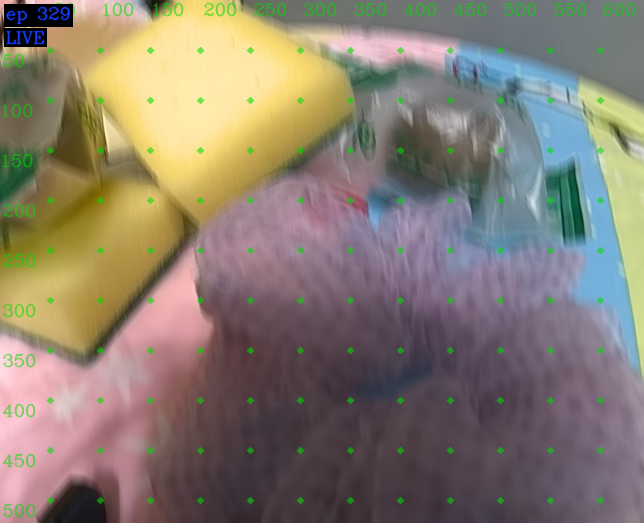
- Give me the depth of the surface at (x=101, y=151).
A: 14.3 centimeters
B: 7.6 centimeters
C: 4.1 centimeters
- A
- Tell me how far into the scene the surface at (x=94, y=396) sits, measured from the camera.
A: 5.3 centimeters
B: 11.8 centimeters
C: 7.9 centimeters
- B
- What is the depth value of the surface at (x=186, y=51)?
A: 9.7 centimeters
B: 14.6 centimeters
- B
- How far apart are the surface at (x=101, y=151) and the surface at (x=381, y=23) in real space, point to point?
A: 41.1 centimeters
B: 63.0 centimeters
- A
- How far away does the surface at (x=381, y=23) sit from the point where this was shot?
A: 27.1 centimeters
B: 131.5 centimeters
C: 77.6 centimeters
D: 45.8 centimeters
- D
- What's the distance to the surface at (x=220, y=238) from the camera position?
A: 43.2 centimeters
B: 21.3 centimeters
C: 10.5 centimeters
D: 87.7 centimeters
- C
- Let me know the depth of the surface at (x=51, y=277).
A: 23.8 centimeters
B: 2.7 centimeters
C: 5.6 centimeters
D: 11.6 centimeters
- D
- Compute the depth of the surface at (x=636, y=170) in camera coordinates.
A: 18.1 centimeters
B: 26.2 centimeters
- B
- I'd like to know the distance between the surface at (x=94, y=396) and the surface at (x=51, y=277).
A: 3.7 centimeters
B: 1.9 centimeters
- A
